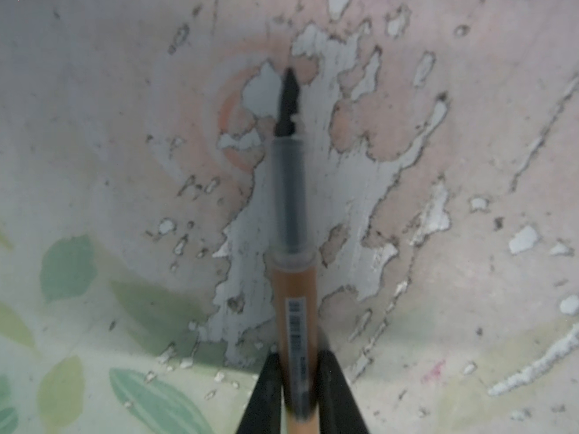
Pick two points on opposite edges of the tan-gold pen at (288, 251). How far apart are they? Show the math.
Actual span: about 1.1 cm
Endpoints: (273, 251), (314, 251)
Span in the image = 314 - 273 = 41 px
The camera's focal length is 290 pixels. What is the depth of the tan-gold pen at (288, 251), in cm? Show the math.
Distance = focal length * actual span / span in the image = 290 * 1.1 / 41 = 7.8 cm
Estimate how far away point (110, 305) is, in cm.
9.3
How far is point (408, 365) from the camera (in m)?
0.093
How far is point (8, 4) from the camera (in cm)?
6.8
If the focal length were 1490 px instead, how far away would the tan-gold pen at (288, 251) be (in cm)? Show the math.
Distance = focal length * actual span / span in the image = 1490 * 1.1 / 41 = 40.0 cm
